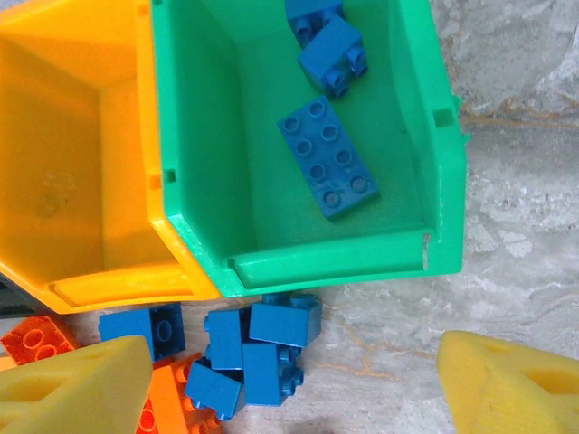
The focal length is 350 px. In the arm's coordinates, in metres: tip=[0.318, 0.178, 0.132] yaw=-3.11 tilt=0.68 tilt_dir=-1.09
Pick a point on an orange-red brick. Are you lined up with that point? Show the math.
Orange-red brick: at (36, 339)
Going straight down, the gripper lands at: (362, 309)
Gap right in the image: about -0.224 m
Gap up in the image: about -0.021 m
Image right, in the arm's axes = (cos(yaw), sin(yaw)) = (cos(-3.11), sin(-3.11)) = (-1.000, -0.032)
Image up, in the arm's axes = (-sin(yaw), cos(yaw)) = (0.032, -1.000)
Move = gap right * image right + gap up * image up = -0.224 * (-1.000, -0.032) + (-0.021) * (0.032, -1.000) = (0.223, 0.028) m
Target = tip + move = (0.318, 0.178) + (0.223, 0.028) = (0.541, 0.206) m
Length of the move = sqrt(0.223^2 + 0.028^2) = 0.225 m
Lined up (within 0.02 m)? 0.225 >= 0.02, so no
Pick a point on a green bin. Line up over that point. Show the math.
Green bin: at (208, 136)
Going straight down, the gripper lands at: (362, 309)
Gap right in the image: about -0.064 m
Gap up in the image: about 0.091 m
Image right, in the arm's axes = (cos(yaw), sin(yaw)) = (cos(-3.11), sin(-3.11)) = (-1.000, -0.032)
Image up, in the arm's axes = (-sin(yaw), cos(yaw)) = (0.032, -1.000)
Move = gap right * image right + gap up * image up = -0.064 * (-1.000, -0.032) + 0.091 * (0.032, -1.000) = (0.067, -0.089) m
Target = tip + move = (0.318, 0.178) + (0.067, -0.089) = (0.385, 0.089) m
Length of the move = sqrt(0.067^2 + (-0.089)^2) = 0.111 m
Lined up before moving (within 0.02 m)? 0.111 >= 0.02, so no
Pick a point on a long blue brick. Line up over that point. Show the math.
Long blue brick: at (327, 169)
Going straight down, the gripper lands at: (362, 309)
Gap right in the image: about -0.011 m
Gap up in the image: about 0.076 m
Image right, in the arm's axes = (cos(yaw), sin(yaw)) = (cos(-3.11), sin(-3.11)) = (-1.000, -0.032)
Image up, in the arm's axes = (-sin(yaw), cos(yaw)) = (0.032, -1.000)
Move = gap right * image right + gap up * image up = -0.011 * (-1.000, -0.032) + 0.076 * (0.032, -1.000) = (0.013, -0.076) m
Target = tip + move = (0.318, 0.178) + (0.013, -0.076) = (0.331, 0.102) m
Length of the move = sqrt(0.013^2 + (-0.076)^2) = 0.077 m
Lined up before moving (within 0.02 m)? 0.077 >= 0.02, so no
